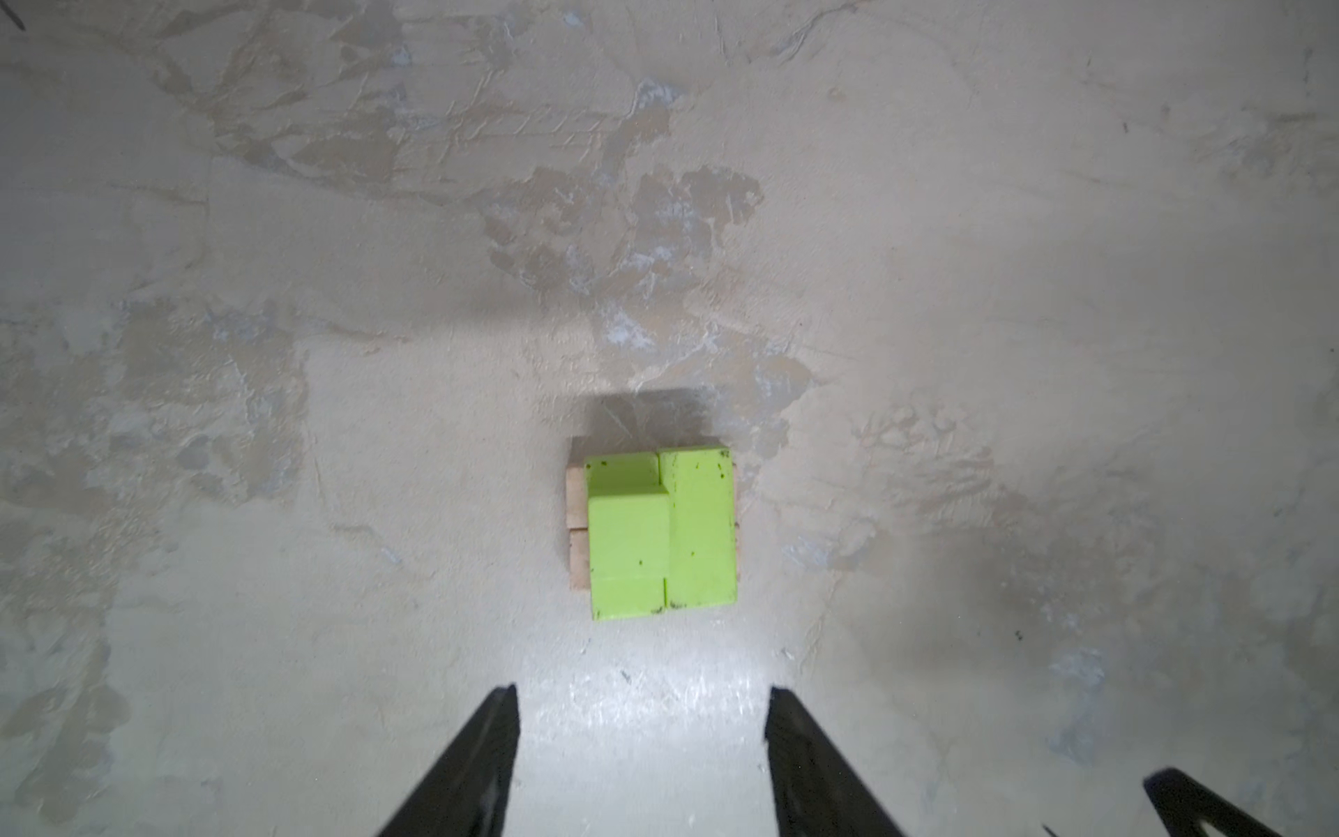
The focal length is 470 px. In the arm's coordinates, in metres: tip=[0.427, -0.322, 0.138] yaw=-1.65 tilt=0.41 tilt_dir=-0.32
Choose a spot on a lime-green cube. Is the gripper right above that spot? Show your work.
Lime-green cube: at (628, 532)
Going straight down, the gripper lands at: (616, 538)
Offset right in the picture ≈ 0.005 m
Offset up in the picture ≈ 0.002 m
Picture right, in the arm's axes = (cos(yaw), sin(yaw)) = (cos(-1.65), sin(-1.65)) = (-0.079, -0.997)
Picture up, in the arm's axes = (-sin(yaw), cos(yaw)) = (0.997, -0.079)
Move = offset right × picture right + offset up × picture up = 0.005 × (-0.079, -0.997) + 0.002 × (0.997, -0.079) = (0.002, -0.005) m
Goal = tip + move = (0.427, -0.322) + (0.002, -0.005) = (0.429, -0.327) m
Distance to move = √(0.002² + (-0.005)²) = 0.005 m
Lined up (within 0.02 m)? 0.005 < 0.02, so yes
